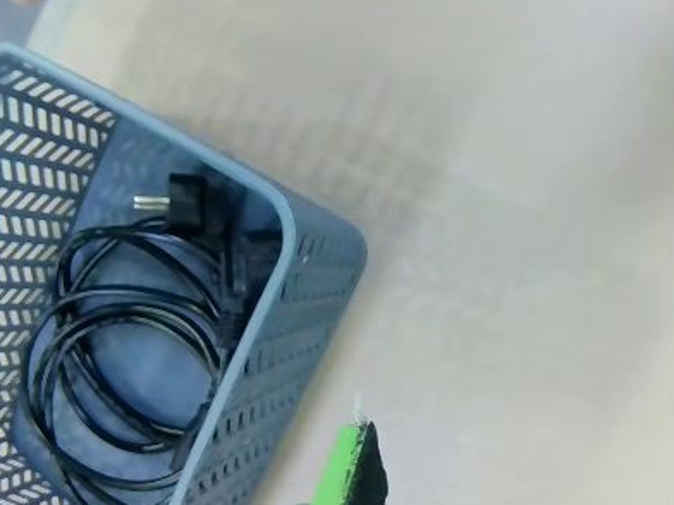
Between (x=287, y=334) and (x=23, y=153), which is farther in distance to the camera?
(x=23, y=153)

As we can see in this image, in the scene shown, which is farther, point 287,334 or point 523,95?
point 523,95

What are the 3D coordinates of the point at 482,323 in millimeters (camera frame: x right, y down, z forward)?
(78, 39, 329)

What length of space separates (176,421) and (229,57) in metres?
0.24

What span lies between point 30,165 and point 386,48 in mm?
231

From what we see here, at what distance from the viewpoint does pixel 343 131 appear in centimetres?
35.9

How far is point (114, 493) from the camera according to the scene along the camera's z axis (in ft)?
1.34

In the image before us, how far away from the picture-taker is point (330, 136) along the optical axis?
36.1 centimetres

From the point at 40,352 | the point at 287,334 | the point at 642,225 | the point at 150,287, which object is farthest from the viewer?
the point at 40,352

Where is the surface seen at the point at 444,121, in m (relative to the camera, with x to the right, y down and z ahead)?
(0.059, -0.073, 0.338)

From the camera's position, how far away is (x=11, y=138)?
1.098 ft

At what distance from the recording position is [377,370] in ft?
1.15

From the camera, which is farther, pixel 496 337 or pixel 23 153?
pixel 23 153

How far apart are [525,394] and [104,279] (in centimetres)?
28.1

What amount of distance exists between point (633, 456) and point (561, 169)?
0.533 ft

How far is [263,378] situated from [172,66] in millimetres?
237

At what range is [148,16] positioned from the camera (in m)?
0.41

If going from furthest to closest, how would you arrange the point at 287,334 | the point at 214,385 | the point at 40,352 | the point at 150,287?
the point at 40,352 → the point at 150,287 → the point at 214,385 → the point at 287,334

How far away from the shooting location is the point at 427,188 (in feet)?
1.12

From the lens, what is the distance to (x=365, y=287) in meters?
0.35

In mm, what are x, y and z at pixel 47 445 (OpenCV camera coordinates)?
(-196, 128, 374)

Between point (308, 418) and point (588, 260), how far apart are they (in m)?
0.18

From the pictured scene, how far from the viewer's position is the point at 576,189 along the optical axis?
0.31 m
